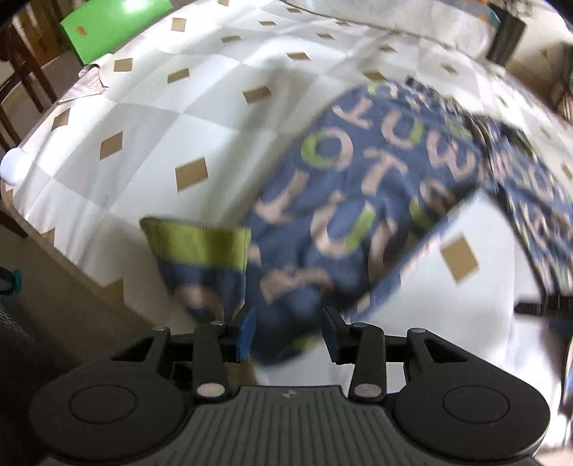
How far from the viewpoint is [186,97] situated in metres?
0.378

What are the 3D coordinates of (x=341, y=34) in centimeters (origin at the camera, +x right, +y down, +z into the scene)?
(15.2, -60.7, 56.6)

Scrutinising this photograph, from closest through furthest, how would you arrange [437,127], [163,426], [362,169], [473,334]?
[163,426], [473,334], [362,169], [437,127]

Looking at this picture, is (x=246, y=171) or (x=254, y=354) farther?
(x=246, y=171)

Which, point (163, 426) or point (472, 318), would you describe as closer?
point (163, 426)

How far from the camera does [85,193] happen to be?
310 mm

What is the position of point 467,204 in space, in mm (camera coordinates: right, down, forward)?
(219, -54, 270)

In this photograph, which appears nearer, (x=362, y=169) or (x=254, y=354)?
(x=254, y=354)

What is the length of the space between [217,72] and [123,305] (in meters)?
0.429

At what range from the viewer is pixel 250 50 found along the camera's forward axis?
0.455m

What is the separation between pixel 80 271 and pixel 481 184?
53.1cm

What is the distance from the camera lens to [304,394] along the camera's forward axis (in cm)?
6.0

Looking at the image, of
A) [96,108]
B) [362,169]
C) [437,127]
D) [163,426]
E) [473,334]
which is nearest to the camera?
[163,426]

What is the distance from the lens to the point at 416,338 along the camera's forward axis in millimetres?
87

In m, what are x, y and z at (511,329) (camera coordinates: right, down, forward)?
(0.246, 0.089, 0.207)

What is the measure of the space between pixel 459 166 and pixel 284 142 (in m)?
0.237

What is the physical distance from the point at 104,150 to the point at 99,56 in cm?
29.3

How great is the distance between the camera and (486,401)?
4.6cm

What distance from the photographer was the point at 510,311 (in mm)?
215

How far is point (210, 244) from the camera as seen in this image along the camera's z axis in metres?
0.217

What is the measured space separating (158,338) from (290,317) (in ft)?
0.491

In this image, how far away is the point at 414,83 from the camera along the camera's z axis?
0.405 meters

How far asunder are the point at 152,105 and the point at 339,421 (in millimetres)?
496
